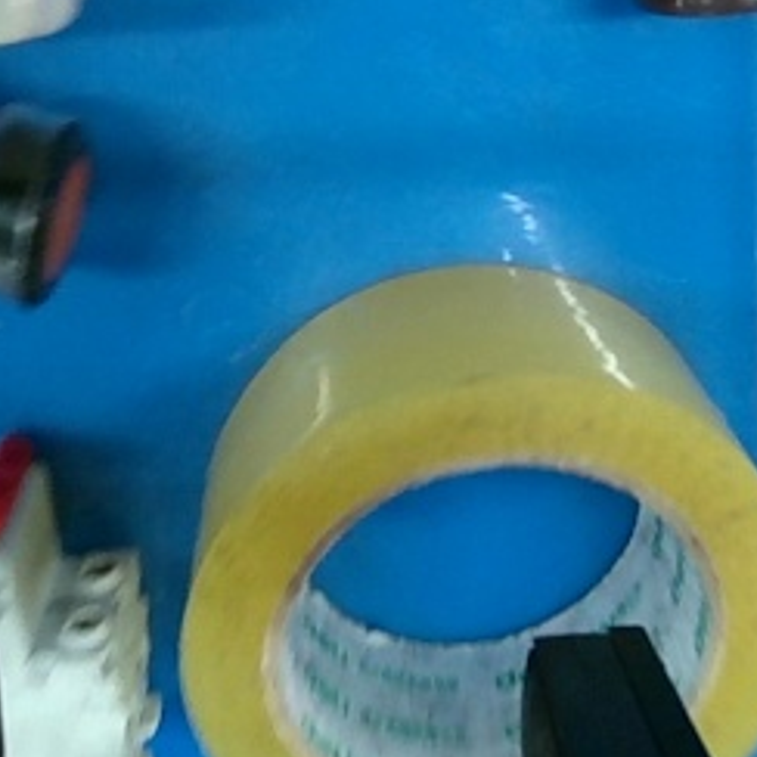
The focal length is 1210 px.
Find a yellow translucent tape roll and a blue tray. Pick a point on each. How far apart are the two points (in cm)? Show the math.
Yellow translucent tape roll: pixel (367, 739), depth ≈ 24.2 cm
Blue tray: pixel (361, 57), depth ≈ 22.5 cm
Difference in the image plane ≈ 13.5 cm
Depth difference = 24.2 - 22.5 = 1.7 cm
Total distance = √(difference in the image plane² + depth difference²) = √(13.5² + 1.7²) = 13.6 cm
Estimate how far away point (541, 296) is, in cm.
23.1
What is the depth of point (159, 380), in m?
0.248
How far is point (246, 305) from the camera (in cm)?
24.3
